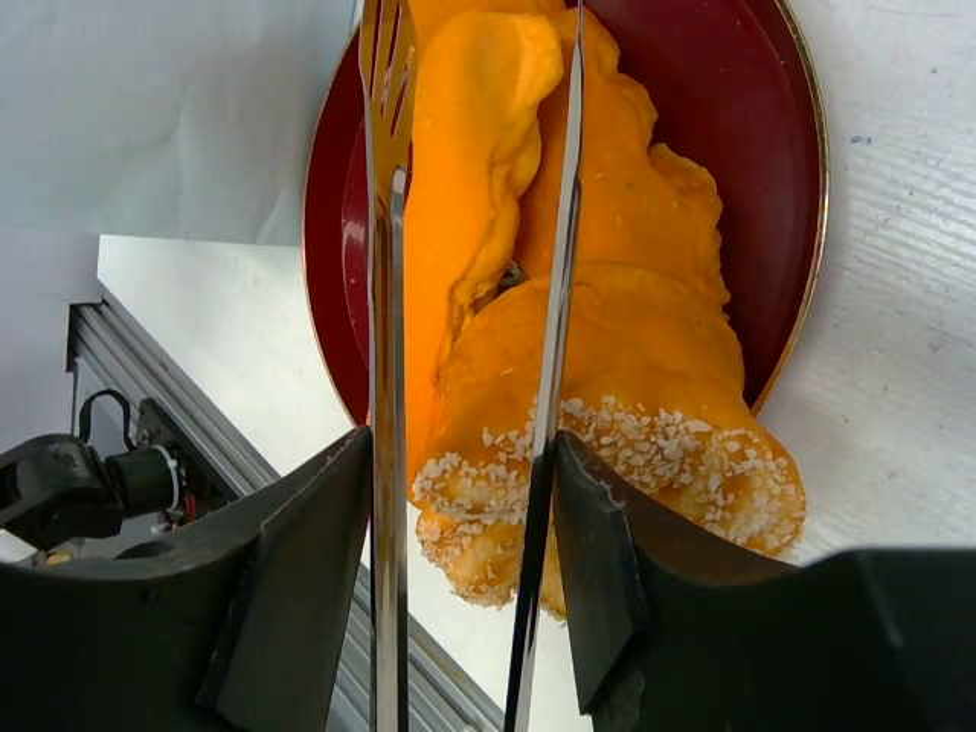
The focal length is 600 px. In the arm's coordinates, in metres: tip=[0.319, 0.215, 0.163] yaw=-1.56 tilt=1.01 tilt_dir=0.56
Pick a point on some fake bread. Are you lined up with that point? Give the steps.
Fake bread: pixel (610, 351)
Spot straight below the gripper: (519, 429)
Gap right in the picture: about 0.014 m
Gap up in the picture: about 0.022 m
Picture right, in the arm's axes = (cos(yaw), sin(yaw)) = (cos(-1.56), sin(-1.56)) = (0.011, -1.000)
Picture up, in the arm's axes = (-sin(yaw), cos(yaw)) = (1.000, 0.011)
Move = gap right * picture right + gap up * picture up = 0.014 * (0.011, -1.000) + 0.022 * (1.000, 0.011) = (0.022, -0.014) m
Target = tip + move = (0.319, 0.215) + (0.022, -0.014) = (0.341, 0.201) m
Length of the move = sqrt(0.022^2 + (-0.014)^2) = 0.026 m
Lined up (within 0.02 m)? 0.026 >= 0.02, so no
